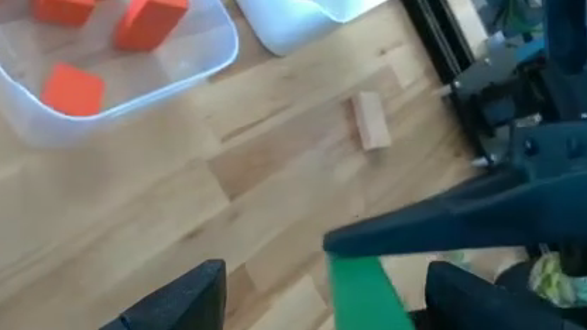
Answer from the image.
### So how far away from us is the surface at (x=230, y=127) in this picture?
15.3 inches.

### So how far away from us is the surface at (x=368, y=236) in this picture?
5.3 inches.

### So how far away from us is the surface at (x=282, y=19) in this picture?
15.9 inches.

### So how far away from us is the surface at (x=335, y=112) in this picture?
18.6 inches.

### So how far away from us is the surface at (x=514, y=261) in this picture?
23.9 inches.

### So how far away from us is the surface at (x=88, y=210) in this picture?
11.8 inches.

